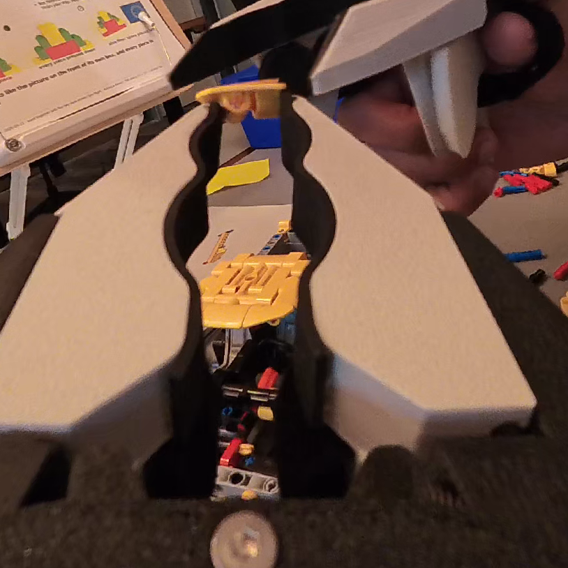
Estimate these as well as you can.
Operator: What's the distance to the half-built car at (252, 291) from the camera position? A rough figure will do. Reply in plain English.
Robot: 28 cm, roughly.
Operator: Between the point at (542, 33) and the point at (419, 359), which is at greater depth? Reply in plain English.
Robot: I'd go with the point at (542, 33).
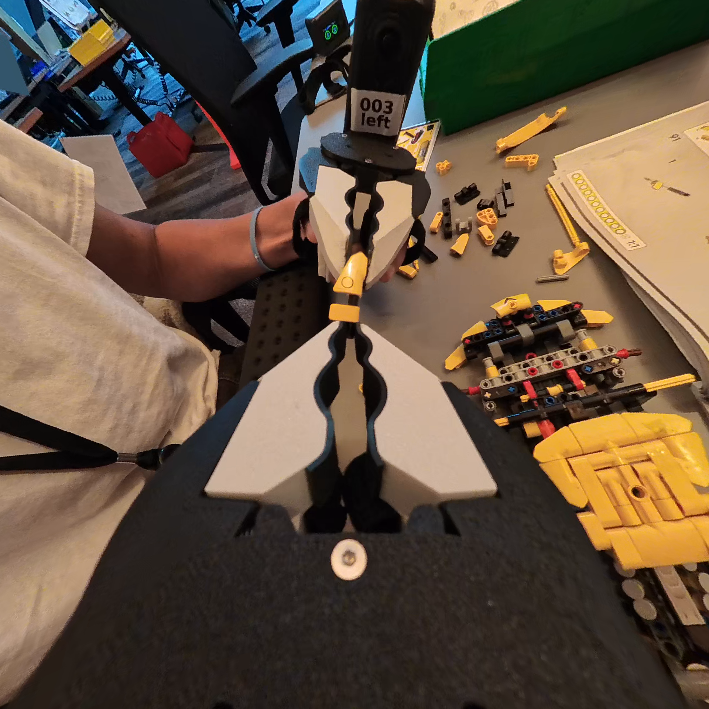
Operator: What's the distance to the point at (222, 47) from the camera position? A rough figure will do. Reply in plain English.
Robot: 91 cm, roughly.
Operator: Between the point at (106, 92) and the green box at (556, 65), which is at greater depth? Reply in plain English.
Robot: I'd go with the point at (106, 92).
